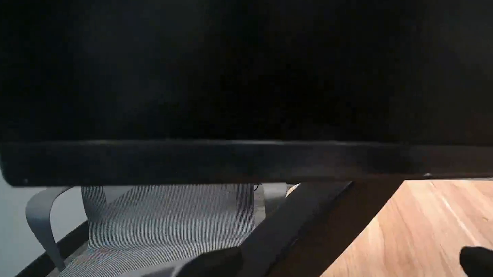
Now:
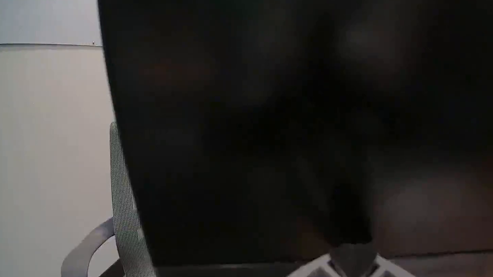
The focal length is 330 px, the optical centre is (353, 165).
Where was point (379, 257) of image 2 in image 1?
hidden
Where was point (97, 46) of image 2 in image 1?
hidden
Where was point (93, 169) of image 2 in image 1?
hidden
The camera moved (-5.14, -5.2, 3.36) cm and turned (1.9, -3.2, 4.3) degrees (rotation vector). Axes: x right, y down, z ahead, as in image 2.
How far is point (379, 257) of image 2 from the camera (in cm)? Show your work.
In image 1: hidden, so can't triangulate
Estimated depth ≈ 10.9 cm
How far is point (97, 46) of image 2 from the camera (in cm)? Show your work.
In image 1: hidden, so can't triangulate
Estimated depth ≈ 155.9 cm
